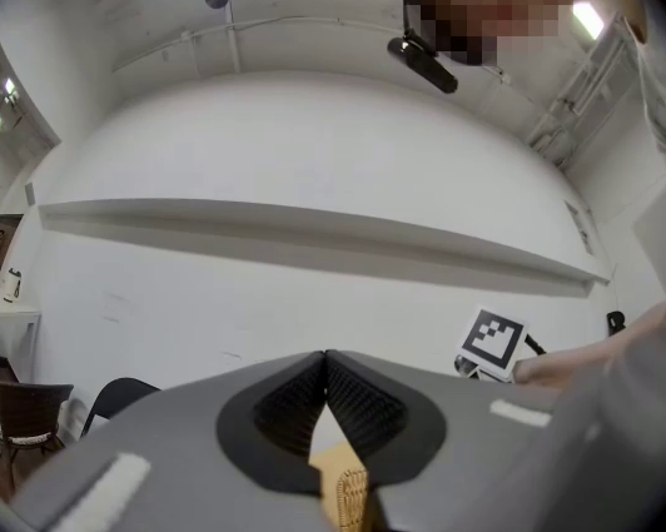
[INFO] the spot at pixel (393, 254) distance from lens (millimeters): 760
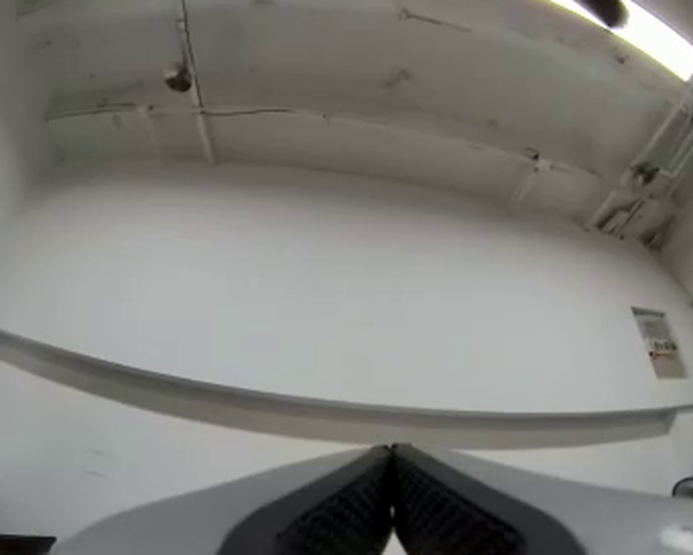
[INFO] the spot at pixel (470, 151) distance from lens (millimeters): 1867
